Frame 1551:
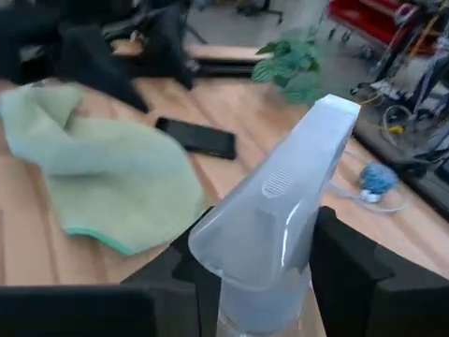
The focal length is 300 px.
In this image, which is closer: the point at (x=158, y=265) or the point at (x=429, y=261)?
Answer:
The nearer one is the point at (x=158, y=265).
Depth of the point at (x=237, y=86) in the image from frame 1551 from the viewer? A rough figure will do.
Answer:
It's roughly 768 millimetres from the lens.
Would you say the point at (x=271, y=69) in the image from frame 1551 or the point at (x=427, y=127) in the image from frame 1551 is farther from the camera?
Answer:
The more distant is the point at (x=427, y=127) in the image from frame 1551.
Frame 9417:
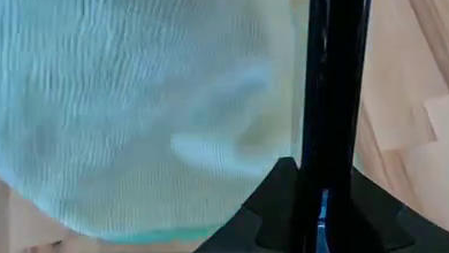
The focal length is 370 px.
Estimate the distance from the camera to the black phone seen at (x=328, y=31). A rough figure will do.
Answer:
Somewhere near 63 millimetres.
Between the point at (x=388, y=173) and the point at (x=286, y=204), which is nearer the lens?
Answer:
The point at (x=286, y=204) is closest.
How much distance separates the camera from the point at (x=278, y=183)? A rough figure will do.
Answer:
Looks like 83 millimetres.
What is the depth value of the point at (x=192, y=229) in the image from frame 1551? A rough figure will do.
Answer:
82 millimetres or so.
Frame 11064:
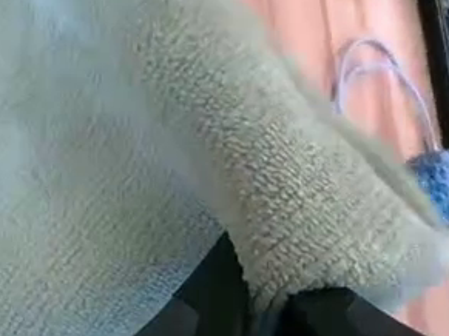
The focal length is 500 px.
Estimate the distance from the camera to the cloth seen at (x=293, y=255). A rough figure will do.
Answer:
It's roughly 83 millimetres from the lens.
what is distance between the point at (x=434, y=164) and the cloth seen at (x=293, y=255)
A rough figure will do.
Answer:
About 340 millimetres.
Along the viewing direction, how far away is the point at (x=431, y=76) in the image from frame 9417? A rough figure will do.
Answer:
Approximately 254 millimetres.
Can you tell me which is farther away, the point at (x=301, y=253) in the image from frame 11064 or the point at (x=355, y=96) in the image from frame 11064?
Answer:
The point at (x=355, y=96) in the image from frame 11064 is the more distant one.
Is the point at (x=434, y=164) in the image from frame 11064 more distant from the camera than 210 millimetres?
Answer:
yes
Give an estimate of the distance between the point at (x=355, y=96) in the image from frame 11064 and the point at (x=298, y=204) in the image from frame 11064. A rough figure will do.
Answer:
roughly 318 millimetres
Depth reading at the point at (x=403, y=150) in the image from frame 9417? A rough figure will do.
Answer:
Around 235 millimetres.
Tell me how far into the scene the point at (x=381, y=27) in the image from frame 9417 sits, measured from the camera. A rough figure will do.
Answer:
269 millimetres.
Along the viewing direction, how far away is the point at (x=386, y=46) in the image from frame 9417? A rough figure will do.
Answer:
Around 263 millimetres.
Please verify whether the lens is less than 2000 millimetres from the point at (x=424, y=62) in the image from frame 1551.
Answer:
no
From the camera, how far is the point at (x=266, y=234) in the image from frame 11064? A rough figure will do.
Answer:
The camera is 86 millimetres from the point at (x=266, y=234) in the image from frame 11064.
